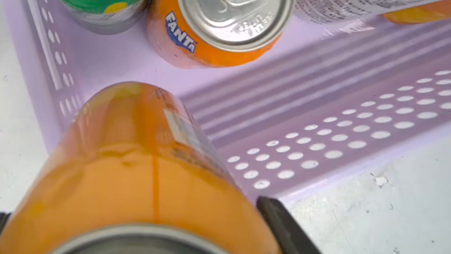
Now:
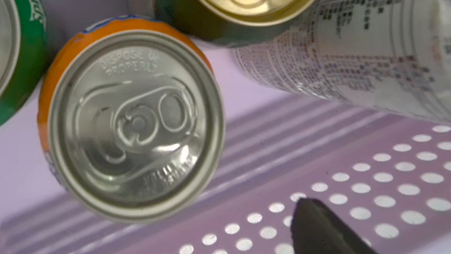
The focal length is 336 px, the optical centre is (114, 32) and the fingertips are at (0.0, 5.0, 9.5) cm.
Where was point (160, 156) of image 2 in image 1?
[251, 10]
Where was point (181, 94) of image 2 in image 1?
out of view
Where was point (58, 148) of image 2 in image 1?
[182, 2]
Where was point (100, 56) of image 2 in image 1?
out of view
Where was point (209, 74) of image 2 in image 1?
out of view
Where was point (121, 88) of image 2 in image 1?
out of view
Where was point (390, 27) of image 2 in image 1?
out of view
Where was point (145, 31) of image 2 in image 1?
out of view
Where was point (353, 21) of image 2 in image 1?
out of view
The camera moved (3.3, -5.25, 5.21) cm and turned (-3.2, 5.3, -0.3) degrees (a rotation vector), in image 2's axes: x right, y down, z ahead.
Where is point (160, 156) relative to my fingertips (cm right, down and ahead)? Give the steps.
Same point in image 1: (251, 10)
Lens distortion: small
Without the rotation = (251, 10) rotated by (3.2, -5.3, 0.3) degrees = (217, -7)
Shift in y = -7 − 156 = -163 px
Pixels from centre = -7 − 32 = -39 px
Depth = (focal length × move down − pixels from centre × move ahead) / shift = (336 × (-5.25) − (-39) × 5.21) / (-163) = (-1764 − (-203.19)) / (-163) = -1560.81 / (-163) = 9.6 cm
Right of the camera ≈ 1.3 cm
Down from the camera ≈ 3.3 cm
From the fingertips = (right, down, depth) − fingertips = (1.3, 3.3, 9.6) − (0.0, 5.0, 9.5) = (1.3, -1.7, 0.1) cm
If I closed now, would that point be between the fingertips? maybe
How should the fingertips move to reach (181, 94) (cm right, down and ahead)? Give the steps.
Same point in image 1: out of view, so can't triangulate
Estimated depth ≈ 10.2 cm
Right of the camera ≈ 2.1 cm
Down from the camera ≈ 1.7 cm
From the fingertips = (right, down, depth) − fingertips = (2.1, 1.7, 10.2) − (0.0, 5.0, 9.5) = (2.1, -3.3, 0.7) cm
If I closed now, would that point be between the fingertips? no
